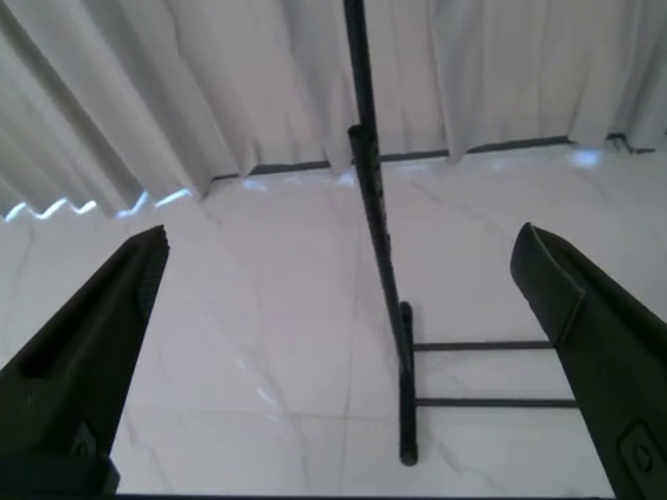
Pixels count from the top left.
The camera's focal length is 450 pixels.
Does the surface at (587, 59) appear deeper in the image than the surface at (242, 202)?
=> no
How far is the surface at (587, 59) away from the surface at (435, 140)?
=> around 1.5 ft
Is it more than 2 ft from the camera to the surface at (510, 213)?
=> yes
